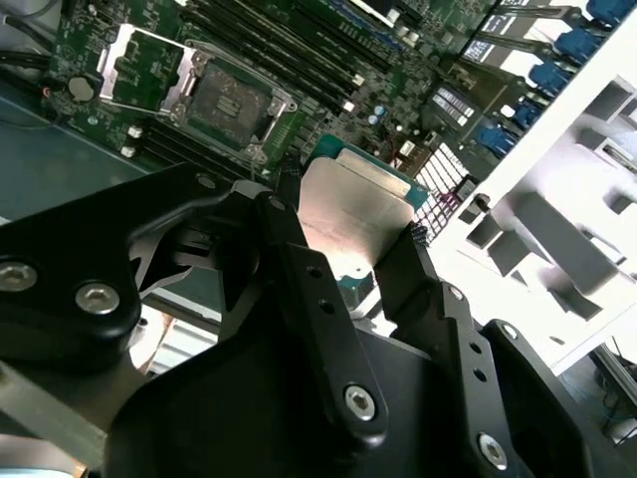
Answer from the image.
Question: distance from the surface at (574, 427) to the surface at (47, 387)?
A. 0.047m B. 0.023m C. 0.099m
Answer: C. 0.099m

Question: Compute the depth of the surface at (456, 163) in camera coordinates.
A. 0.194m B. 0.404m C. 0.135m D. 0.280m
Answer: D. 0.280m

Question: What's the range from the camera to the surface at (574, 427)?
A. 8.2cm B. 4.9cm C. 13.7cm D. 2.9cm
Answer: A. 8.2cm

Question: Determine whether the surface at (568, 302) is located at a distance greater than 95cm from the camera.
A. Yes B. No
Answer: B. No

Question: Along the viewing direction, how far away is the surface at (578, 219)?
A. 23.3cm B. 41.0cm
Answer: B. 41.0cm

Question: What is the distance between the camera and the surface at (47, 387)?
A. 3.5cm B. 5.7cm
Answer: B. 5.7cm

